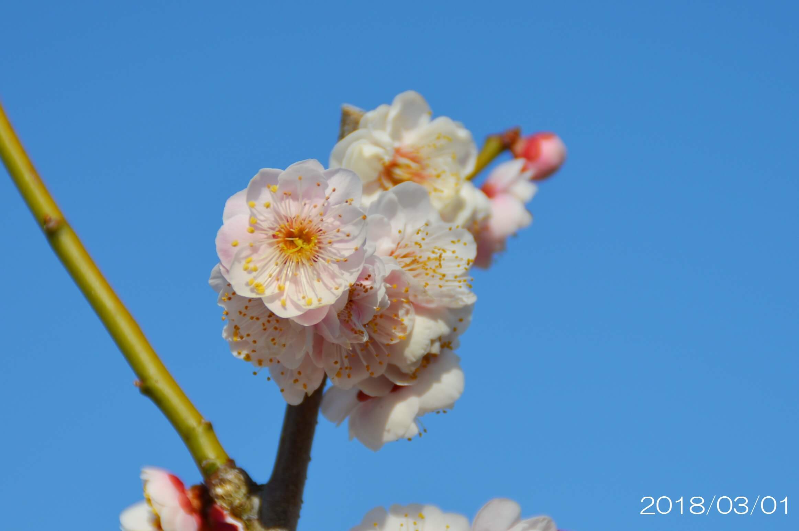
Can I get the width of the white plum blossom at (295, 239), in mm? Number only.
25

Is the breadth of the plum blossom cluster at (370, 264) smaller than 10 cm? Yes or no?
yes

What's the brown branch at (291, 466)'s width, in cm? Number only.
0.6

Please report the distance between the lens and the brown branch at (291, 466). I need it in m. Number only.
0.204

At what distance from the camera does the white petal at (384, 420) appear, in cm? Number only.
21.6

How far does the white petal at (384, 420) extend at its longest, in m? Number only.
0.013

